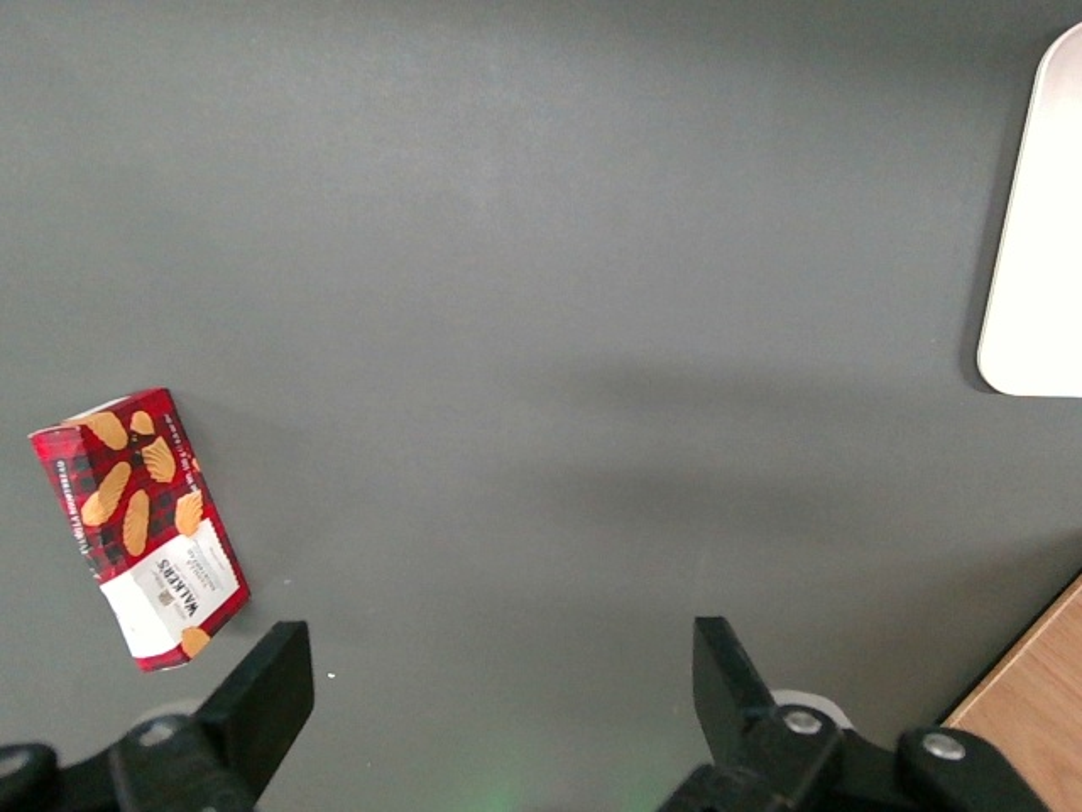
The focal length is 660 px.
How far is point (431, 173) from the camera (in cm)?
50.5
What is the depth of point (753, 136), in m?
0.485
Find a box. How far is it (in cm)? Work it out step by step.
Pixel: (141, 526)
Edge pixels: (96, 408), (197, 650)
Size in the image = sqrt((197 - 96)^2 + (650 - 408)^2) = 262 px
Actual size: about 21.4 cm
Distance = focal length * actual size / size in the image = 660 * 21.4 / 262 = 53.9 cm
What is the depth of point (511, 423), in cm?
56.0
